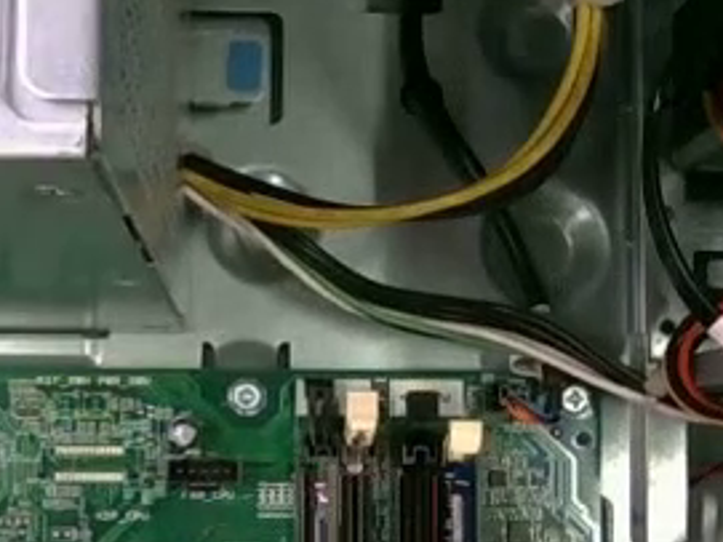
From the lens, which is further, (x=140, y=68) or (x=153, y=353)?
(x=153, y=353)

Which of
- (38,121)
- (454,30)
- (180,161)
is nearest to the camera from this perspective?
(38,121)

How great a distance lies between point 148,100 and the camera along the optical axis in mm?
146

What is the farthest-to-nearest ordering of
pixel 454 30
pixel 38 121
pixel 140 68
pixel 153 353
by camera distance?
pixel 454 30 > pixel 153 353 > pixel 140 68 > pixel 38 121

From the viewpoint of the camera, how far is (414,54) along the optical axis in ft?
0.844

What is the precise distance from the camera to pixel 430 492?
0.725 ft

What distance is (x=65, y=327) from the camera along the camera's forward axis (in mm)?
230

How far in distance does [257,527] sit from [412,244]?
0.074 m

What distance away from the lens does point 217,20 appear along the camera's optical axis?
256 mm

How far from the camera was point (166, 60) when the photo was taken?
18.4 cm

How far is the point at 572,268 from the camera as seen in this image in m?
0.254

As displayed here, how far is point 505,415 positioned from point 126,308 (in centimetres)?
8.9

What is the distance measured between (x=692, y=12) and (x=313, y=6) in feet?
0.279

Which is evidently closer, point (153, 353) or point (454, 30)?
point (153, 353)

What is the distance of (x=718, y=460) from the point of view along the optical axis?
25.4 centimetres

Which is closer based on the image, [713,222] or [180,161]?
[180,161]

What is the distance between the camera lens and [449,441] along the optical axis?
0.714 feet

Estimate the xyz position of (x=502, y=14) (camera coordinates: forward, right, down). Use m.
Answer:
(0.263, 0.033, -0.060)

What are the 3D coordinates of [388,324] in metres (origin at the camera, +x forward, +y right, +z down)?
(0.231, 0.005, 0.012)

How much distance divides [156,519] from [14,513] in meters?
0.031

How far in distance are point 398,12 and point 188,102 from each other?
0.186 ft

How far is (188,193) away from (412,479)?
77 millimetres

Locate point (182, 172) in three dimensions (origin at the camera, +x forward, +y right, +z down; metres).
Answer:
(0.222, -0.037, -0.020)
